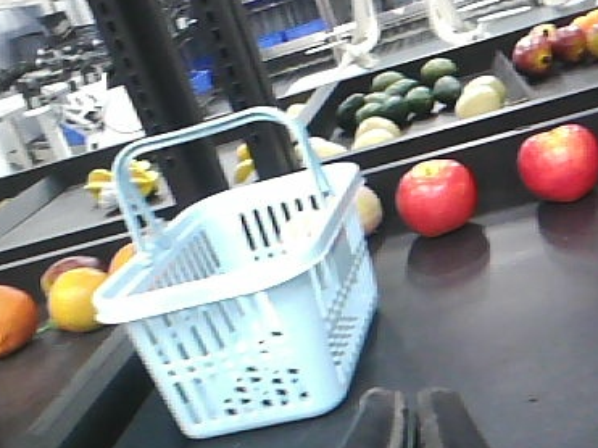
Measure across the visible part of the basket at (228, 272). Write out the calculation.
Real size ≈ 26.5 cm
Edge pixels: (93, 297), (366, 248)
Apparent size = √((366 − 93)² + (297 − 248)²) = 277 px
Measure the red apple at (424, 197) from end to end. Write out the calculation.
Real size ≈ 9.9 cm
Edge pixels: (395, 197), (476, 197)
Apparent size = 476 − 395 = 81 px
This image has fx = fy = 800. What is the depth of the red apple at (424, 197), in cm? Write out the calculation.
Distance = focal length × real size ÷ apparent size = 800 × 9.9 ÷ 81 = 97.8 cm
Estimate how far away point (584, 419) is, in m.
0.568
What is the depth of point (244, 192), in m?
0.859
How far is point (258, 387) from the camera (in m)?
0.665
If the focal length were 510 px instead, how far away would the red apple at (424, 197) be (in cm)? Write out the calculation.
Distance = focal length × real size ÷ apparent size = 510 × 9.9 ÷ 81 = 62.3 cm
